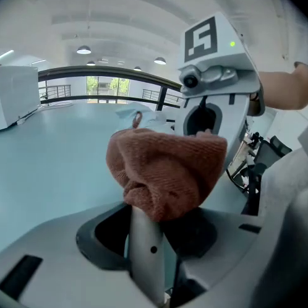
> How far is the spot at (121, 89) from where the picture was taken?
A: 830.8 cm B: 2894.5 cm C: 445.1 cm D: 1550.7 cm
C: 445.1 cm
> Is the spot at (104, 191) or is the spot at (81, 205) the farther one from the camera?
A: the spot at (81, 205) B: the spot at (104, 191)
B: the spot at (104, 191)
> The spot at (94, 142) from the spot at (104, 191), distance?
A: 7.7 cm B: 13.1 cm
B: 13.1 cm
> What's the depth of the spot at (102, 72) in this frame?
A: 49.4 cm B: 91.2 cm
A: 49.4 cm
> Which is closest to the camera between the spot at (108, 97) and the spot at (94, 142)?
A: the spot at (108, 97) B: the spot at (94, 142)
B: the spot at (94, 142)
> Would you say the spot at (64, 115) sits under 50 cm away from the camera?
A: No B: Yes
B: Yes
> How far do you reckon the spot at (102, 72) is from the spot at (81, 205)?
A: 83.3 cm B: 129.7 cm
A: 83.3 cm
